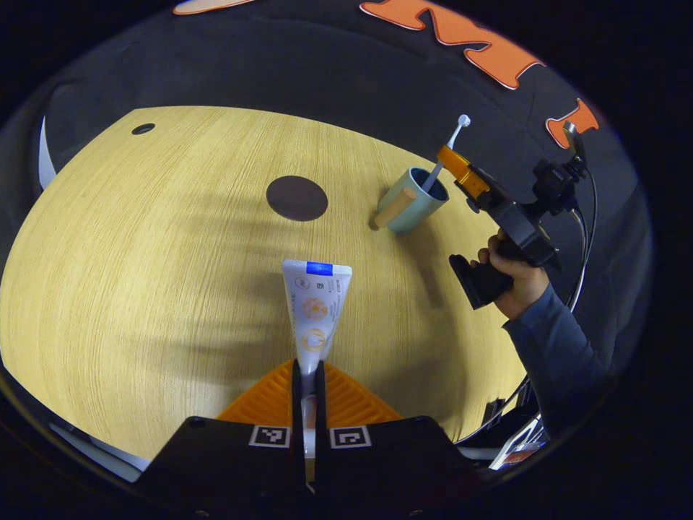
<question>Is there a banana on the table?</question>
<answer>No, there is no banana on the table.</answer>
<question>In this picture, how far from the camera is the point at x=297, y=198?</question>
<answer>Estimated at 29.5 cm.</answer>
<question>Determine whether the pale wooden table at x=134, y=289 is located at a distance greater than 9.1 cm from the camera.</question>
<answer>Yes</answer>
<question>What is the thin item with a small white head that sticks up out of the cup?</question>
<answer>It looks like a toothbrush.</answer>
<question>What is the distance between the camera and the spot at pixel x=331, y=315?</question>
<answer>Depth: 13.7 cm.</answer>
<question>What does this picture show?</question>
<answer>A wide-angle view of a wooden table where one gripper holds a white tube and a person's hand works a second gripper at a cup with a handle.</answer>
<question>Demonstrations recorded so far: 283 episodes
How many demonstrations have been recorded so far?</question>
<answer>283 episodes</answer>
